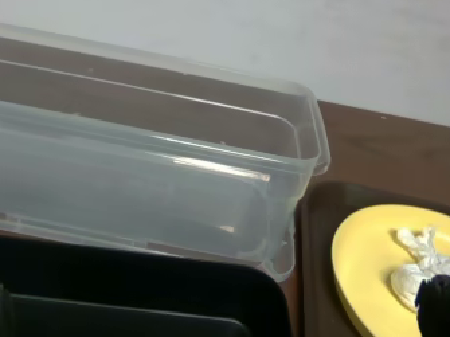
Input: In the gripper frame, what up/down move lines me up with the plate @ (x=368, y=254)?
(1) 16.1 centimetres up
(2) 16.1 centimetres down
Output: (2)
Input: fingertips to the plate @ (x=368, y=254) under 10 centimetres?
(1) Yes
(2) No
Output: (2)
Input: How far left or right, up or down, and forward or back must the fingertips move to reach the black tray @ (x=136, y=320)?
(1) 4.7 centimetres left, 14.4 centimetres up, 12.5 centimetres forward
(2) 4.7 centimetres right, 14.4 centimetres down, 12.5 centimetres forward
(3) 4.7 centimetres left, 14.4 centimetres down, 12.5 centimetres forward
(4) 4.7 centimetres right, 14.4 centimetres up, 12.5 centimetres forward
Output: (3)
